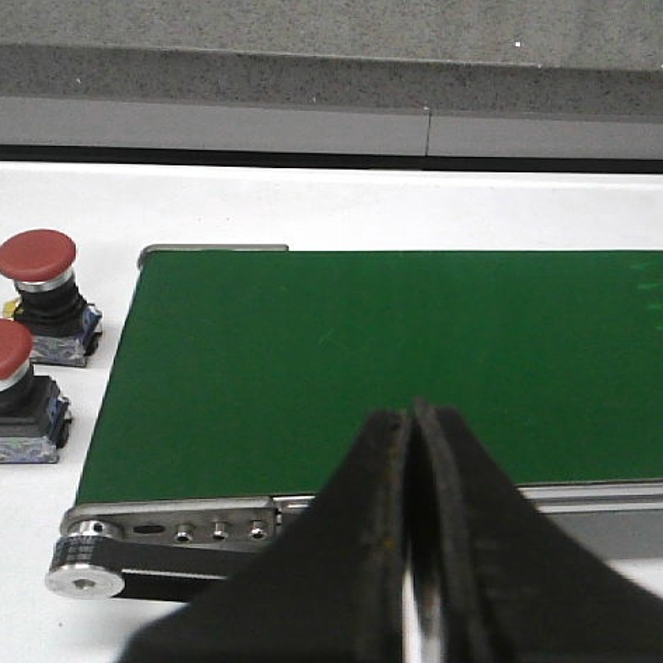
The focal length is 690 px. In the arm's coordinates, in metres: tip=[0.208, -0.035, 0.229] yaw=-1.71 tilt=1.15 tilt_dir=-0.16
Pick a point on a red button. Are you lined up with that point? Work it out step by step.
Red button: at (37, 255)
Spot straight below the gripper: below the image
Offset right in the image ~ -0.180 m
Offset up in the image ~ 0.210 m
Image right, in the arm's axes = (cos(yaw), sin(yaw)) = (cos(-1.71), sin(-1.71)) = (-0.139, -0.990)
Image up, in the arm's axes = (-sin(yaw), cos(yaw)) = (0.990, -0.139)
Move = offset right * image right + offset up * image up = -0.180 * (-0.139, -0.990) + 0.210 * (0.990, -0.139) = (0.233, 0.149) m
New position = tip + move = (0.208, -0.035) + (0.233, 0.149) = (0.441, 0.114) m
Length of the move = sqrt(0.233**2 + 0.149**2) = 0.277 m
Lined up (within 0.02 m)? 0.277 >= 0.02, so no
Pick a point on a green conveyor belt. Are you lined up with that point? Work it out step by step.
Green conveyor belt: at (595, 365)
Spot straight below the gripper: below the image
Offset right in the image ~ 0.106 m
Offset up in the image ~ 0.161 m
Image right, in the arm's axes = (cos(yaw), sin(yaw)) = (cos(-1.71), sin(-1.71)) = (-0.139, -0.990)
Image up, in the arm's axes = (-sin(yaw), cos(yaw)) = (0.990, -0.139)
Move = offset right * image right + offset up * image up = 0.106 * (-0.139, -0.990) + 0.161 * (0.990, -0.139) = (0.145, -0.127) m
New position = tip + move = (0.208, -0.035) + (0.145, -0.127) = (0.353, -0.162) m
Length of the move = sqrt(0.145**2 + (-0.127)**2) = 0.193 m
Lined up (within 0.02 m)? 0.193 >= 0.02, so no
